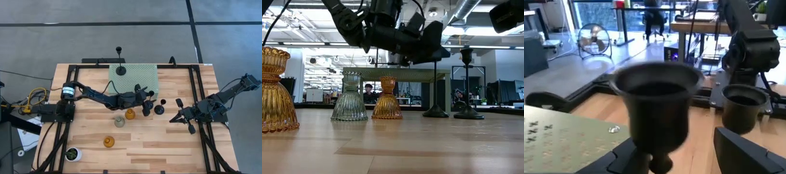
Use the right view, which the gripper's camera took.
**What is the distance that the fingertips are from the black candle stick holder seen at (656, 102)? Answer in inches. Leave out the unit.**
2.1

